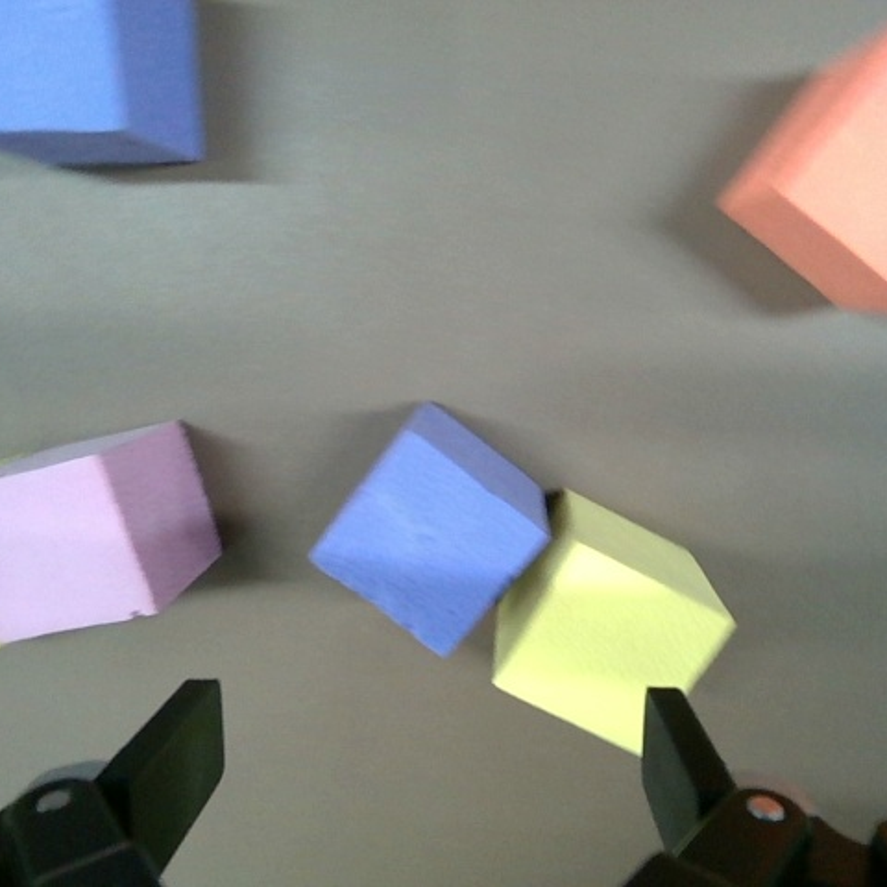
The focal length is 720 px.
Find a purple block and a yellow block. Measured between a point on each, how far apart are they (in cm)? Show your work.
Purple block: pixel (431, 527), depth: about 23.8 cm
Yellow block: pixel (612, 619), depth: about 24.0 cm
Offset across the image: about 6.8 cm
Depth offset = 24.0 - 23.8 = 0.2 cm
Total distance = sqrt(offset across the image^2 + depth offset^2) = sqrt(6.8^2 + 0.2^2) = 6.8 cm
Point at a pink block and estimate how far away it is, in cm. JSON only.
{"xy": [76, 533], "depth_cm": 24.3}
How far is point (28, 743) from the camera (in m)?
0.333
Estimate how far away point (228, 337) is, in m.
0.286
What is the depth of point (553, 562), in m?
0.252
